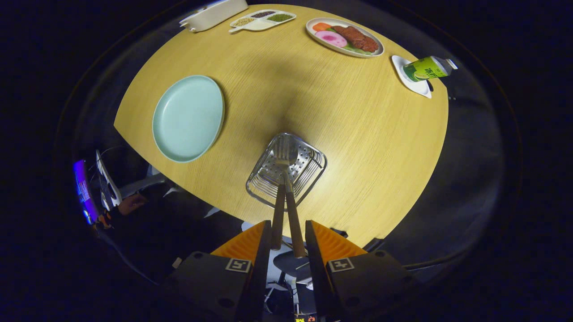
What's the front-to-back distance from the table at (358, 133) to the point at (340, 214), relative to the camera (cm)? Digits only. 4.5
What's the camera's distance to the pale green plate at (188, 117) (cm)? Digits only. 24.1
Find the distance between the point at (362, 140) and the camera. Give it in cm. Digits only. 25.8
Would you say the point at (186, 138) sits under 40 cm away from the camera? yep
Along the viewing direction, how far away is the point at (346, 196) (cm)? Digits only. 28.8
